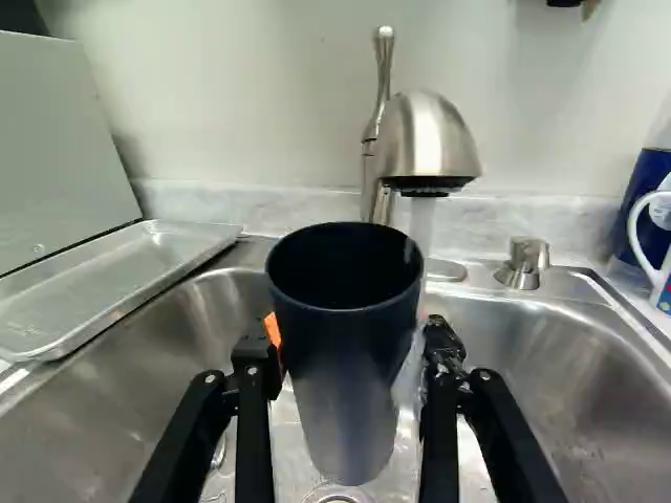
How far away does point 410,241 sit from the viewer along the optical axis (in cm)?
13.4

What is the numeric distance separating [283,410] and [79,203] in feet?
1.530

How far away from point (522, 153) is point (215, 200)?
52.9 centimetres

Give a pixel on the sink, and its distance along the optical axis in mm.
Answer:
(567, 367), 268 mm

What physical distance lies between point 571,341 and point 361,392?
0.287m

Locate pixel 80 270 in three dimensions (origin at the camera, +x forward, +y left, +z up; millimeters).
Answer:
(369, 407, -13)

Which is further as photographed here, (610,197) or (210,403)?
(610,197)

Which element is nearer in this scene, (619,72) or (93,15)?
(619,72)

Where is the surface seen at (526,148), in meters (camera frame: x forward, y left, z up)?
(0.353, -0.259, 0.164)

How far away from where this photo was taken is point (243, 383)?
0.378 ft

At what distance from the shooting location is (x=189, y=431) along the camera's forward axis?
94mm

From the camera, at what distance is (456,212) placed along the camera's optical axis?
390mm

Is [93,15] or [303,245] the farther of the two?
[93,15]

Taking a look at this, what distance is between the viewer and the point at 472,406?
0.111m

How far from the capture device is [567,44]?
290 millimetres

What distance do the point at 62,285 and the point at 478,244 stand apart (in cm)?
61.5

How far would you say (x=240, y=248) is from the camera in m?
0.430

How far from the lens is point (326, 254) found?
16.0 centimetres
